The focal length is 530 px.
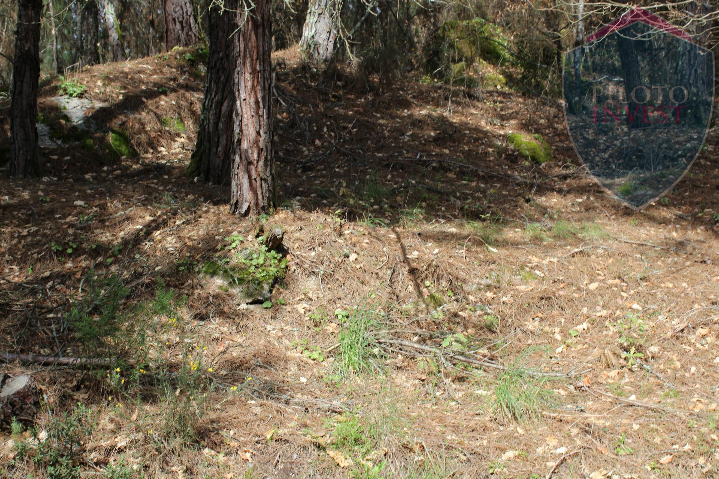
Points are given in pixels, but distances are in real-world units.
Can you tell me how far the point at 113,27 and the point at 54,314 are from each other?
1145 cm

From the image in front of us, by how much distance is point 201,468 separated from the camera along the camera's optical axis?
10.0 ft

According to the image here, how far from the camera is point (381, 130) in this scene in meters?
9.21

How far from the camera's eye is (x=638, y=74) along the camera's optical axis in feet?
22.7

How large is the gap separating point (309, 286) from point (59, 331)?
207cm

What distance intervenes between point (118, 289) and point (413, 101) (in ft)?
24.7

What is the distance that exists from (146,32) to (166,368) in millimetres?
17161

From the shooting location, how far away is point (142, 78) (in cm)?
880

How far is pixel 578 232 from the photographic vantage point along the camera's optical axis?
638 cm

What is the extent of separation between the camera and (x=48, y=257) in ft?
16.3

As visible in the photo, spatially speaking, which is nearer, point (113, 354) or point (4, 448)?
point (4, 448)

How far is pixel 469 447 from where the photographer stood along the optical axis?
3385mm

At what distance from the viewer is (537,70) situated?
12578 millimetres

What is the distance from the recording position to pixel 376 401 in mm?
3709

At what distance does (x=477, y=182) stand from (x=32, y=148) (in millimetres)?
5897

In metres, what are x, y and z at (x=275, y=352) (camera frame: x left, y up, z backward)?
(0.67, -0.91, -4.28)

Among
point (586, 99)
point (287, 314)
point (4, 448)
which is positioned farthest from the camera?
point (586, 99)

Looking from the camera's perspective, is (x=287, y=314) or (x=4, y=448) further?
(x=287, y=314)

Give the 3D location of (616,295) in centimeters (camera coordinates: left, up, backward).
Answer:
(-247, -53, -512)

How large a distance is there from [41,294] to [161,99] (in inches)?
186

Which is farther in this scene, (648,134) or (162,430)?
(648,134)

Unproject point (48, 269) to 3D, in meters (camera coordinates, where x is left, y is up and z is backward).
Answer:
(2.83, -0.28, -4.86)

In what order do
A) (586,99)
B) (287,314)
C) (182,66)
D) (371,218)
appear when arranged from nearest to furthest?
(287,314) < (371,218) < (586,99) < (182,66)
